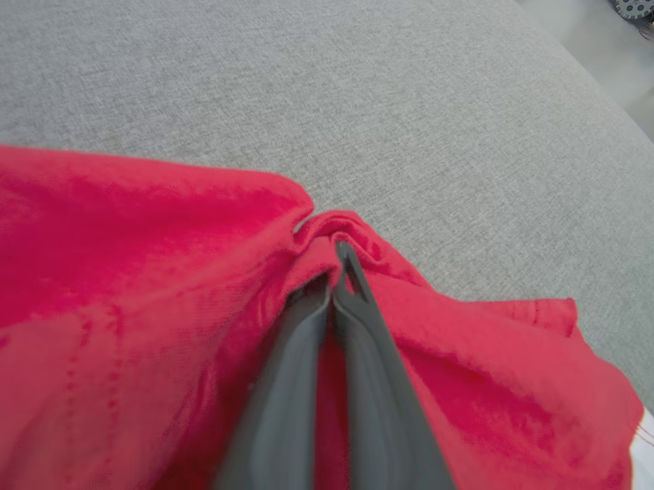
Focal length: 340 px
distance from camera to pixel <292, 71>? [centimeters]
The depth is 17.5 cm.

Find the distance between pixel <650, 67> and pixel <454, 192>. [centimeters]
About 232.6 cm apart.

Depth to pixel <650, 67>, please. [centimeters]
161.6 cm from the camera.

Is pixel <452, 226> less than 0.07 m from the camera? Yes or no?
no

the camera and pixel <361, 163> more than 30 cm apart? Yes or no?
no

